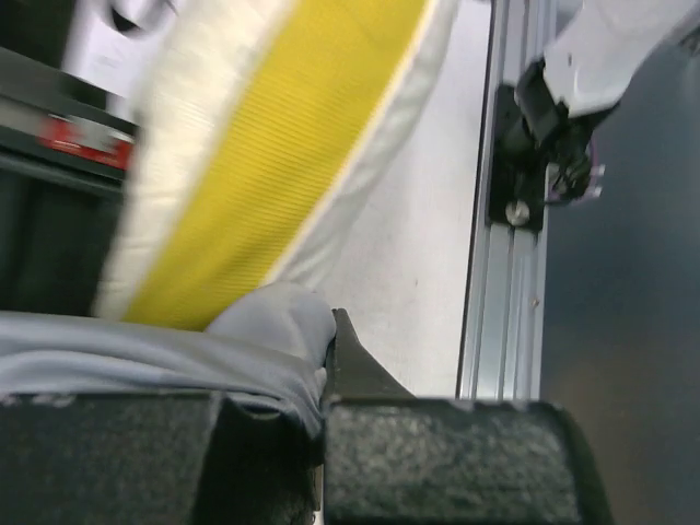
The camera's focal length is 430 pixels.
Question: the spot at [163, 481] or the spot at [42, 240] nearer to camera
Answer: spot at [163, 481]

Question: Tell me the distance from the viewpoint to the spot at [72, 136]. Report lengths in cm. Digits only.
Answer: 11.3

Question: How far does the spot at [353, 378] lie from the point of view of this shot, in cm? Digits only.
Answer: 8.5

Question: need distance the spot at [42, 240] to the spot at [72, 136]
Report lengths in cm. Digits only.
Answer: 3.0

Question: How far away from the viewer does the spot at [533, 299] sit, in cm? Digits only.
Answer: 49.3

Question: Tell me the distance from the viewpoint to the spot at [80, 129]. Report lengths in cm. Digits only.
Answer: 11.3

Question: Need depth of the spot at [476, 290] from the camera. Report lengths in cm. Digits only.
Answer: 48.4

